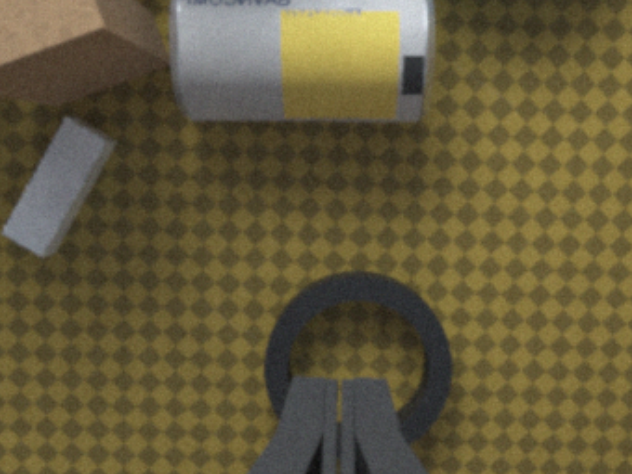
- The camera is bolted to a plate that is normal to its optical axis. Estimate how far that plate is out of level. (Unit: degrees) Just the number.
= 6
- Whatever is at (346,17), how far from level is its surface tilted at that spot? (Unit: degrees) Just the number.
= 22
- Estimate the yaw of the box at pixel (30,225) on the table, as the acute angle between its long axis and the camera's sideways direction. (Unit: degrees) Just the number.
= 59
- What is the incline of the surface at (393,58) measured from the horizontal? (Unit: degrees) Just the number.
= 11
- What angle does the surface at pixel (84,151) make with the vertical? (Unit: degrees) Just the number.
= 90
